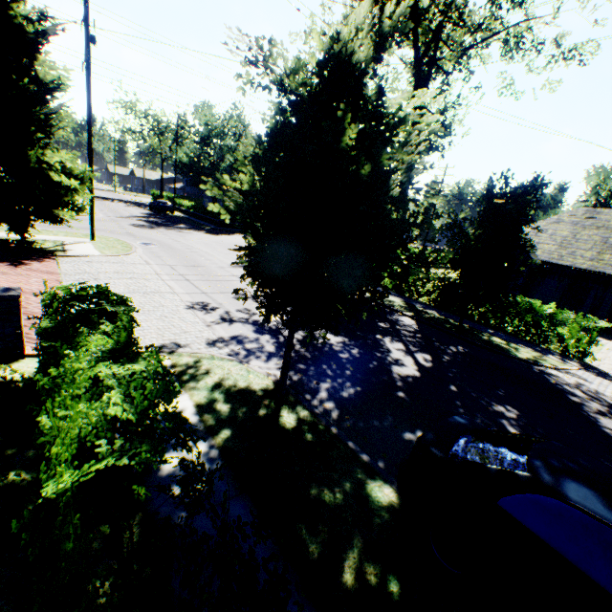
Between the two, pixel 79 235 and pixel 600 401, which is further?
pixel 79 235

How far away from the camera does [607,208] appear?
72.7 feet

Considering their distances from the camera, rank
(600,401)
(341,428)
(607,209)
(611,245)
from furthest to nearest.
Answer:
(607,209) > (611,245) > (600,401) > (341,428)

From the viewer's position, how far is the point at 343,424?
605cm

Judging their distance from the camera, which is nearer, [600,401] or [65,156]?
[600,401]

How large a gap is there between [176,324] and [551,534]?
8680 millimetres

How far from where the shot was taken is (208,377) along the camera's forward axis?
6547 millimetres

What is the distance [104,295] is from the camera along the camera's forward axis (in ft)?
18.0

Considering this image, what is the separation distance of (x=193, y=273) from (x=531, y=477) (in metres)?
14.2

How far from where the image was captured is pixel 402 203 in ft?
12.7

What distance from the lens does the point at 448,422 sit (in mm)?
4652

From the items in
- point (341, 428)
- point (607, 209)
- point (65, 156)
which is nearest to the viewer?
point (341, 428)

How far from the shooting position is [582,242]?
68.4ft

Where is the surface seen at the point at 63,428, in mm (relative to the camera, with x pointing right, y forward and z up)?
(-2114, 2668, -1071)

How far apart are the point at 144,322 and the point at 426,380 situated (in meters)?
7.98

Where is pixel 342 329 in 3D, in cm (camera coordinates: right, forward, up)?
(133, 1105, -85)

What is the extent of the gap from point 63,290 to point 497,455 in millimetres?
6999

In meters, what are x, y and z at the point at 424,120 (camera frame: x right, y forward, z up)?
(1.83, 4.74, 2.87)

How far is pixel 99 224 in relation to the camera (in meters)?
23.6

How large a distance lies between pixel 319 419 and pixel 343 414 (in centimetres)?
70

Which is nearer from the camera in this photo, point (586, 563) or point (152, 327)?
point (586, 563)

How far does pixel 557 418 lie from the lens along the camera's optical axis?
771 cm

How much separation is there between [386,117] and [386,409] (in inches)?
225
